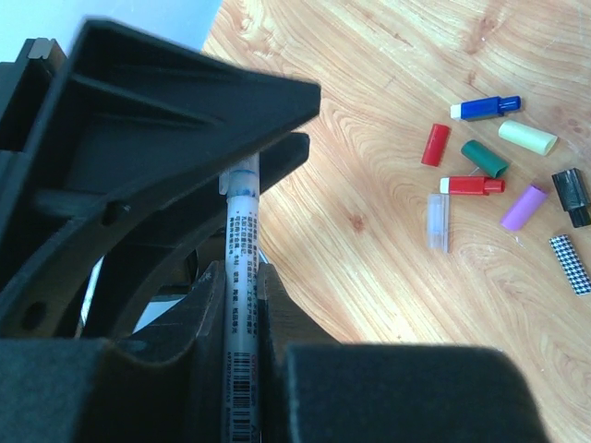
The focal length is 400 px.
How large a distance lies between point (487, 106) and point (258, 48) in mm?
274

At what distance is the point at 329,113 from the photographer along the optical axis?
379mm

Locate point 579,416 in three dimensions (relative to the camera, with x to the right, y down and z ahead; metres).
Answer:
(0.168, 0.116, 0.251)

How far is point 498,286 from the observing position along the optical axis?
0.920 ft

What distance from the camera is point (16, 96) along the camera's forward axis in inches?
4.40

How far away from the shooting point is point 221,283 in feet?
0.375

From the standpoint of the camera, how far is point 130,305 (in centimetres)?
14.5

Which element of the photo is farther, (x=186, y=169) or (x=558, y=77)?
(x=558, y=77)

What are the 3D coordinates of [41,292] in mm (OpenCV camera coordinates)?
(-63, 17, 93)

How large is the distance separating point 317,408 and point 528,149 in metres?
0.285

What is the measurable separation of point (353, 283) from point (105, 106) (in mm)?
282

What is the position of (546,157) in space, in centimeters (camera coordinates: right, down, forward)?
(15.6, -4.0, 26.0)

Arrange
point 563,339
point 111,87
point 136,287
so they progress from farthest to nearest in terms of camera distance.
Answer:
point 563,339 > point 136,287 > point 111,87

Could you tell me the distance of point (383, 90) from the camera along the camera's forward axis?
338mm

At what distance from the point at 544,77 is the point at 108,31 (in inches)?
10.13

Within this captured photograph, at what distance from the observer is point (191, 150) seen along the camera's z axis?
0.120 meters

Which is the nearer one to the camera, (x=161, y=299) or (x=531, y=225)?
(x=531, y=225)

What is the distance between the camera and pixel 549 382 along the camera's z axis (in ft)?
0.854

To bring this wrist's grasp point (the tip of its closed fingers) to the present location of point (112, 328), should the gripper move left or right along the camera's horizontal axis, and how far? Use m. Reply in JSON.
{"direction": "left", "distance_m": 0.048}

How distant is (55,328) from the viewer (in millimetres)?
102

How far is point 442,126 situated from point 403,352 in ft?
0.957

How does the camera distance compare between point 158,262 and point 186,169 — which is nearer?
point 186,169

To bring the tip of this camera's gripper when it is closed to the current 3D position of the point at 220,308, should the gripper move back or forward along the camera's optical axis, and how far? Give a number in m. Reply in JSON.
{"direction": "back", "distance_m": 0.048}

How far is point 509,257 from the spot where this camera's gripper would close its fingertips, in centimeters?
20.5

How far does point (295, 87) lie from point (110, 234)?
0.076 meters

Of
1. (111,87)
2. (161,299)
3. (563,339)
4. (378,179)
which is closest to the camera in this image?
(111,87)

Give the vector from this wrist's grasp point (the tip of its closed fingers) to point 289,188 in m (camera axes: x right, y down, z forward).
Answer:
(0.012, -0.053, 0.269)
